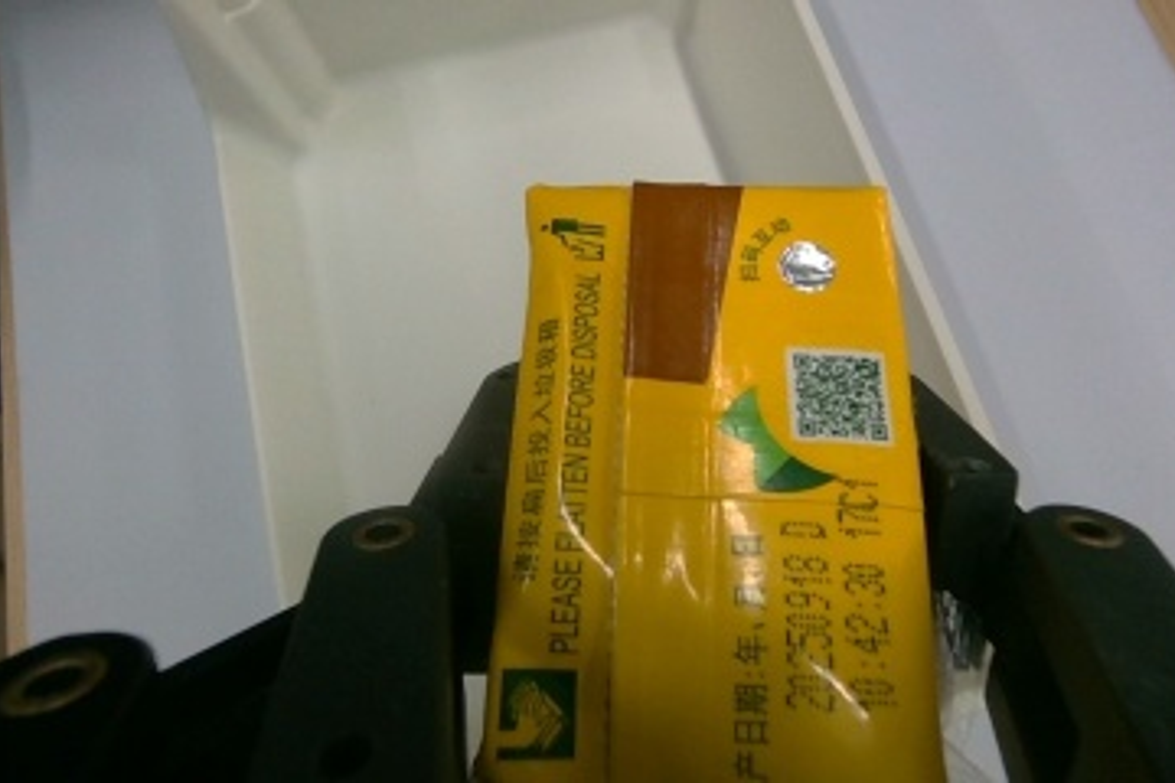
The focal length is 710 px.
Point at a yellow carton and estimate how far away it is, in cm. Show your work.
Pixel: (716, 644)
Opposite edges: (510, 484), (918, 484)
Size in the image = 918 − 510 = 408 px
Physical size ≈ 4.2 cm
Depth = focal length × physical size ÷ size in the image = 710 × 4.2 ÷ 408 = 7.3 cm
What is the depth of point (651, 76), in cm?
30.7
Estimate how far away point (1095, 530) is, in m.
0.072
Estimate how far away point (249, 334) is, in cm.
24.3
